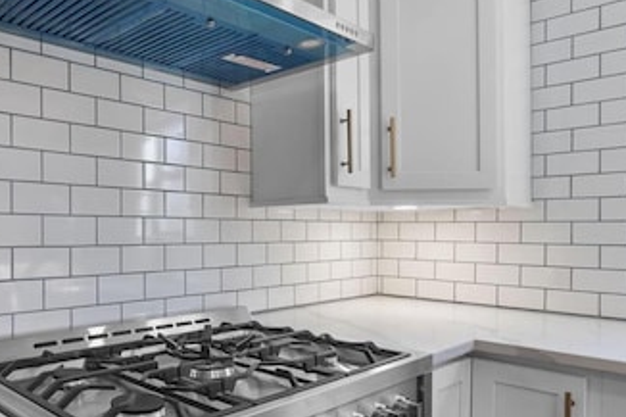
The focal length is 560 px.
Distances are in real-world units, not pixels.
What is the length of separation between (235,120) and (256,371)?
1.01 m

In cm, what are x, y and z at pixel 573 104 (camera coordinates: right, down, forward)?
(94, -38, 237)

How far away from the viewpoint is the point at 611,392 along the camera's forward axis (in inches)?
64.2

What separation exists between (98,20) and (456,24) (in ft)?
4.15

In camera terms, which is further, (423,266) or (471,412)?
(423,266)

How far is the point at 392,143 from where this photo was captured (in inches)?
79.9

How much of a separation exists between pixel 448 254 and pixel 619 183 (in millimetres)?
663

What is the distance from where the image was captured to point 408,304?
252cm

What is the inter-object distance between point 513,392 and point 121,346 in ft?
3.70

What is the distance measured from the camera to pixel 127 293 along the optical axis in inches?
62.9

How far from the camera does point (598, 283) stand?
90.4 inches

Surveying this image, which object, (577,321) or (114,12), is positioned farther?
(577,321)

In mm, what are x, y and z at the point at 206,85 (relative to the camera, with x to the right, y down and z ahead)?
(-369, -414, 1895)

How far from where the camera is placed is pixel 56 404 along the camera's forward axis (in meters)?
0.96

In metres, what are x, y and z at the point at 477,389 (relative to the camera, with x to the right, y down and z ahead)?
(0.47, 0.55, 1.79)

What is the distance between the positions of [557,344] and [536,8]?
4.56ft

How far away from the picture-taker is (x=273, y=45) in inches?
62.7

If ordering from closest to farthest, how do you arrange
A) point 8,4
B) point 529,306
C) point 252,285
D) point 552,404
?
point 8,4 → point 552,404 → point 252,285 → point 529,306

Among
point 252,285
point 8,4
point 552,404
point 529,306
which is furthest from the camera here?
point 529,306

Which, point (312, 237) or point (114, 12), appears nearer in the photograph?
point (114, 12)

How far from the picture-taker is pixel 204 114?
188cm

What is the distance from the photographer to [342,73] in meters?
1.89

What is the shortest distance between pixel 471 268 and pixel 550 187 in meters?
0.43
